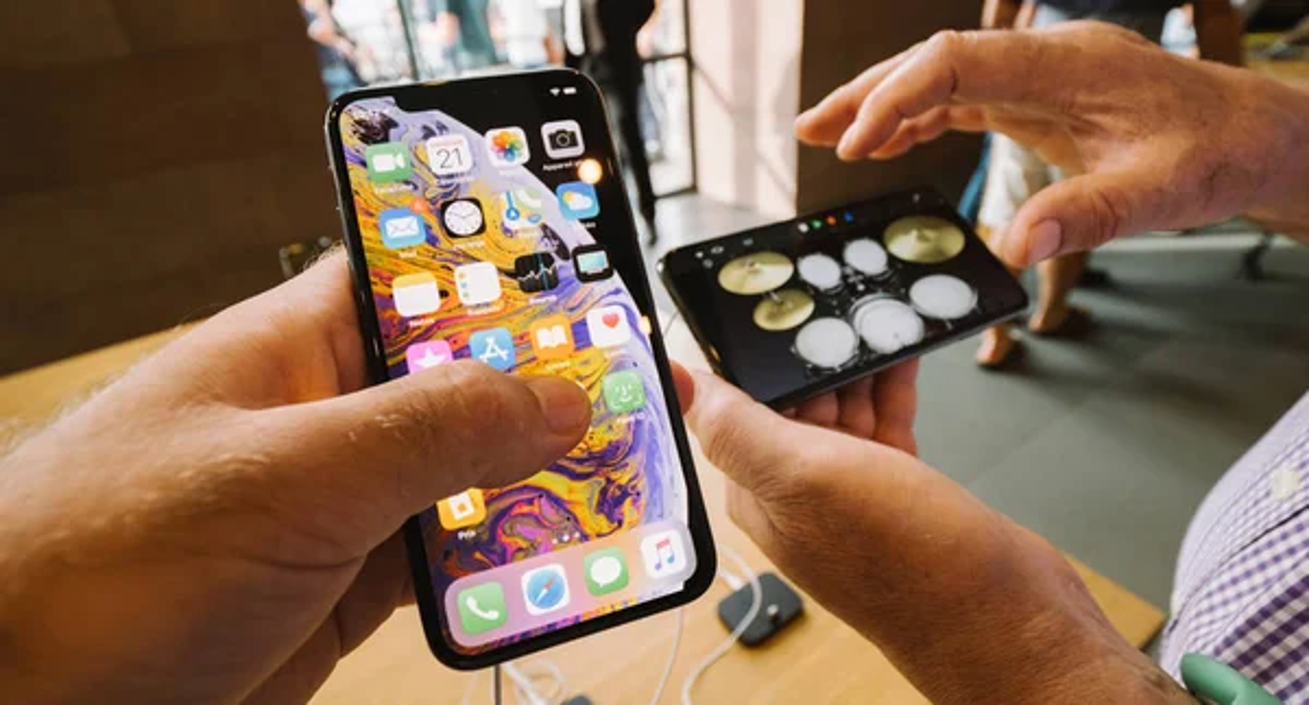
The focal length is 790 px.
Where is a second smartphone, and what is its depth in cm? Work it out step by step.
Position in the image: (524, 302)
Edges: (454, 84), (594, 629)
Size in the image = sqrt((594 - 454)^2 + (629 - 84)^2) = 563 px
Real size ≈ 15.0 cm
Depth = focal length * real size / size in the image = 790 * 15.0 / 563 = 21.0 cm
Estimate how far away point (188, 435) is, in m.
0.144
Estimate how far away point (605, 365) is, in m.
0.216
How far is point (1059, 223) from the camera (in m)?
0.232
